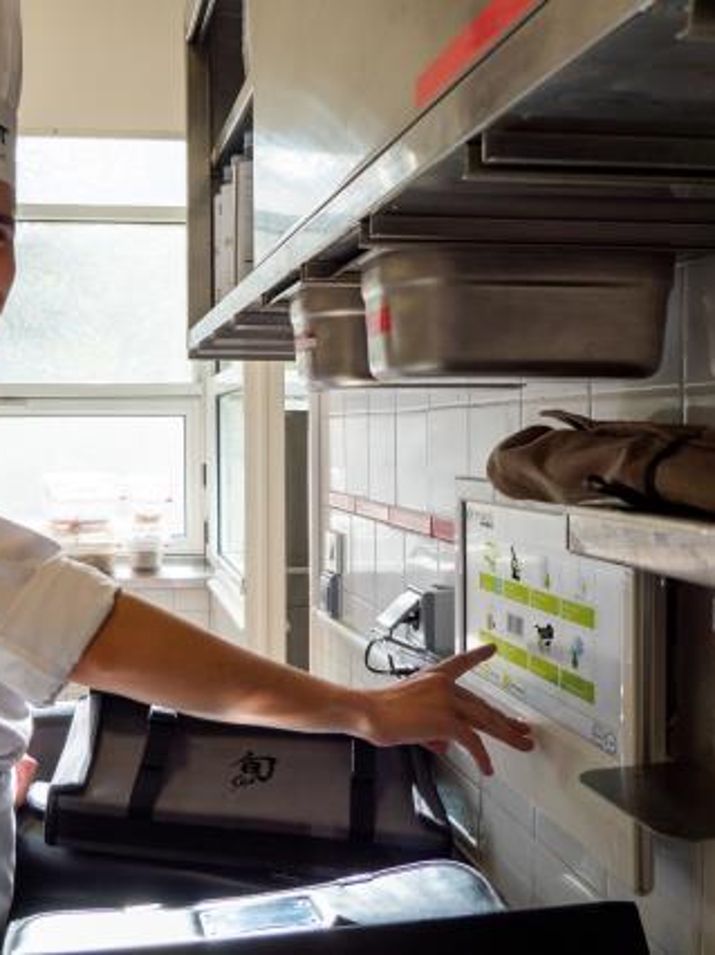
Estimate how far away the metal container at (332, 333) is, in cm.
108.5
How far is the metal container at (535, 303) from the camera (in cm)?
78.3
